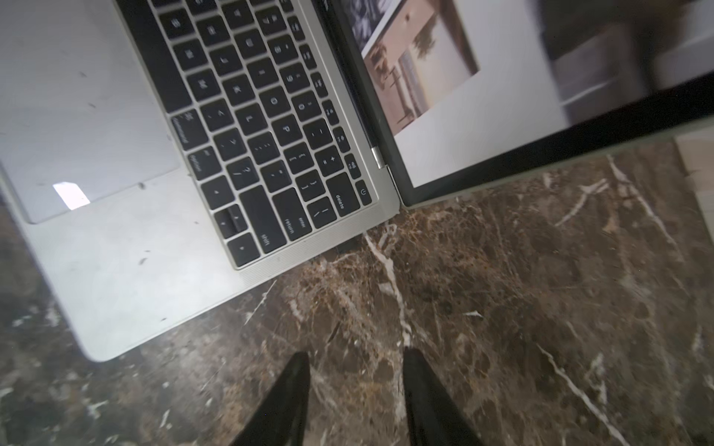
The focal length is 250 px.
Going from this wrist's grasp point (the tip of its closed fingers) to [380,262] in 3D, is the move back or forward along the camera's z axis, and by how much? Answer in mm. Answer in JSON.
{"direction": "forward", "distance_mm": 94}

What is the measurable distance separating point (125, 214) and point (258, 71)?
11.7cm

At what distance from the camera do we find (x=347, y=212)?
175mm

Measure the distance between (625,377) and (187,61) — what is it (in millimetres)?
434

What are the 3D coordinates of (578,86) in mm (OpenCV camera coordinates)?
(72, -41, 81)

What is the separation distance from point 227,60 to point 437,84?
0.438 feet

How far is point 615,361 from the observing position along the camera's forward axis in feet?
0.760

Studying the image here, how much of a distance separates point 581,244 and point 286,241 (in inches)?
10.09

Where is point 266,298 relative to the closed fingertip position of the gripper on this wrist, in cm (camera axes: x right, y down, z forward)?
(-6.2, -0.1, 7.8)

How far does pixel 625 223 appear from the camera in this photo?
9.24 inches

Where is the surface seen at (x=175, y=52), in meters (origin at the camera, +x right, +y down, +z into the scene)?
(-0.113, -0.099, 0.156)

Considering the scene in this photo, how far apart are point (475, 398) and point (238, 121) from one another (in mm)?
265

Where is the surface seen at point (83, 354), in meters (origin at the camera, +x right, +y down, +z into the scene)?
(-0.168, 0.077, 0.154)

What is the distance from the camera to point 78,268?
0.146 meters

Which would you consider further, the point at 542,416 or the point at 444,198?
the point at 542,416

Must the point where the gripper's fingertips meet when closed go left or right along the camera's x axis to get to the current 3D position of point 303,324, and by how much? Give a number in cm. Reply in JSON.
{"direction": "left", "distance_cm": 3.8}

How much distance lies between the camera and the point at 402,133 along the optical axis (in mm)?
156

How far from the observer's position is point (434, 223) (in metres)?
0.197

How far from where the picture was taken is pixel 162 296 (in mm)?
153

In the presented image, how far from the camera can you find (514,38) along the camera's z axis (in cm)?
9.0

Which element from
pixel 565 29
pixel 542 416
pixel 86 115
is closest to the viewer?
pixel 565 29

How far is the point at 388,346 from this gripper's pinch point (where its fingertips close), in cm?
10.5

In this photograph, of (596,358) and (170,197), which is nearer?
(170,197)

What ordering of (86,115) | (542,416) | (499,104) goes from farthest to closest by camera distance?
(542,416)
(86,115)
(499,104)

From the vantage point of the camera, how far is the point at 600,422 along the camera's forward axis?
8.97 inches

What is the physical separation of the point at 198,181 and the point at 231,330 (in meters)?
0.094

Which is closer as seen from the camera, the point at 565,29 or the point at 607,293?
the point at 565,29
